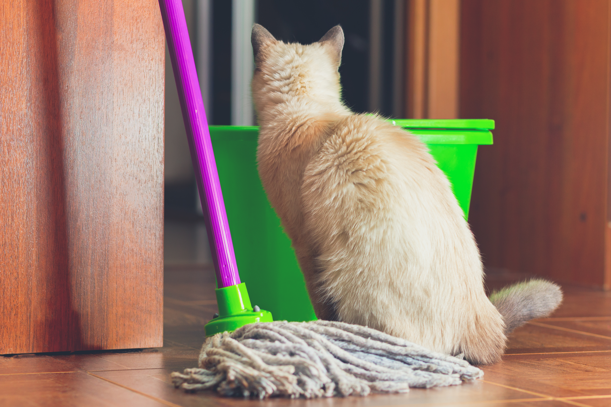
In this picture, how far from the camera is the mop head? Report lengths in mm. 937 mm
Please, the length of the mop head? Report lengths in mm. 313 mm
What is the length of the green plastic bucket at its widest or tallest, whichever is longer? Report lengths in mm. 379 mm
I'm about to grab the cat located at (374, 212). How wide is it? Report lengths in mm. 192 mm
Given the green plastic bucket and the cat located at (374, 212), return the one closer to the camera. the cat
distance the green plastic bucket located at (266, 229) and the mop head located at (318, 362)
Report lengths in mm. 342 mm
